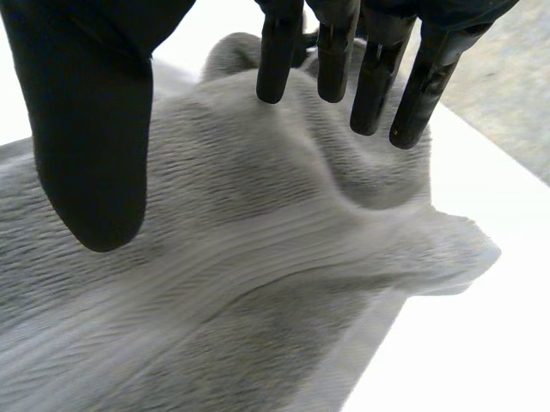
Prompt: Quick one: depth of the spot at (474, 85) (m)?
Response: It's roughly 0.716m from the lens.

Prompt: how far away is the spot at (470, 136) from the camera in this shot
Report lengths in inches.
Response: That's 25.8in.

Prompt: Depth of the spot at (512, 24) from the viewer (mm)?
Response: 654mm.

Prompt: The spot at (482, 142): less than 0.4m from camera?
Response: no

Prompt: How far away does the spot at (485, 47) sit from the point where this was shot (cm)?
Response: Its depth is about 69.5cm.

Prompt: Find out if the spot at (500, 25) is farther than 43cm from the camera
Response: yes

